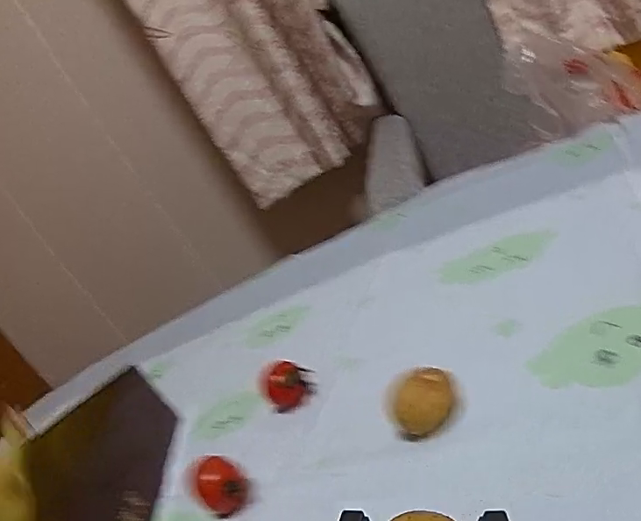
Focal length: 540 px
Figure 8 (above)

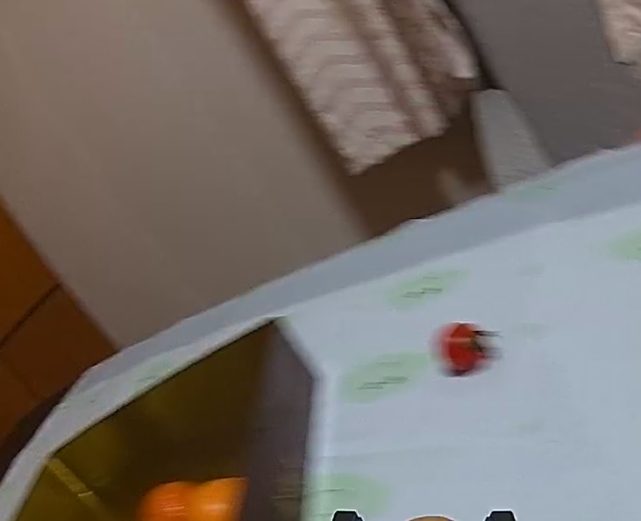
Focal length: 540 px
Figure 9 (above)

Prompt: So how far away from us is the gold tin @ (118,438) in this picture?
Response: 0.419 meters

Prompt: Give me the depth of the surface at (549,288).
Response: 0.301 meters

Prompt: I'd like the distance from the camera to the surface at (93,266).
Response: 1.688 meters

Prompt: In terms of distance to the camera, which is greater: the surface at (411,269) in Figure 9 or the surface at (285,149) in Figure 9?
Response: the surface at (285,149) in Figure 9

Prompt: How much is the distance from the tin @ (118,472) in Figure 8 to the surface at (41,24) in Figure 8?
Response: 1.405 meters

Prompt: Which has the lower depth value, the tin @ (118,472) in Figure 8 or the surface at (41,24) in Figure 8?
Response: the tin @ (118,472) in Figure 8

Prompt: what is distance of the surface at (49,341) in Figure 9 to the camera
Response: 1.581 meters

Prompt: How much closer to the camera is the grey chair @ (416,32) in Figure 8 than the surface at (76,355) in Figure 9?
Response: 0.725 meters

